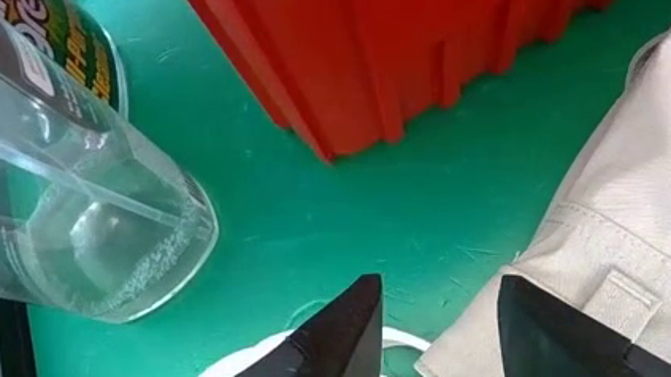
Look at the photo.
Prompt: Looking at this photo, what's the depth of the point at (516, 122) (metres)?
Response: about 0.241 metres

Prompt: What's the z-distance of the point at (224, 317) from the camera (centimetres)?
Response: about 23.9 centimetres

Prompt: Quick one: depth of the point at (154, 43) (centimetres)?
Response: about 31.8 centimetres

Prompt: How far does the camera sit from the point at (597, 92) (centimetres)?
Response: about 23.7 centimetres

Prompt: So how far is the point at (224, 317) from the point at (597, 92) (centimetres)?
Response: about 20.5 centimetres

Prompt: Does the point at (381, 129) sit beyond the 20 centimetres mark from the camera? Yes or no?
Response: yes

